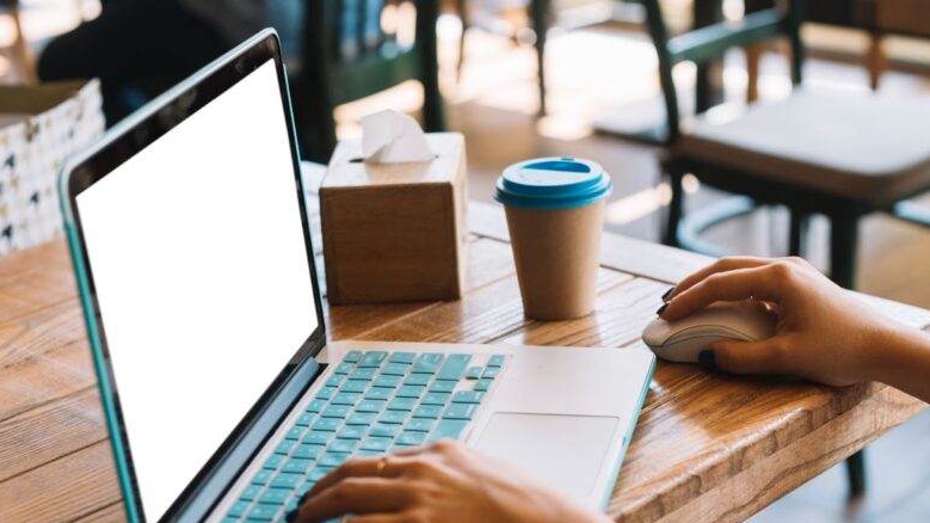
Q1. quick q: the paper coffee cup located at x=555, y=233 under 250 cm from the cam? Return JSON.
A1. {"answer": true}

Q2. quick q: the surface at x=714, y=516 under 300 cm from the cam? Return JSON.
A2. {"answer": true}

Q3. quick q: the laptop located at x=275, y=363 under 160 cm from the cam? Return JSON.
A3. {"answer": true}

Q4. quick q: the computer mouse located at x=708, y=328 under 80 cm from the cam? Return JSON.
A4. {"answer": false}

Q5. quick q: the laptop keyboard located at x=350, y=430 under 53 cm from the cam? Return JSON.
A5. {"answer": false}

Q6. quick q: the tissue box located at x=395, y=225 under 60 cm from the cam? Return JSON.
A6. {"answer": false}

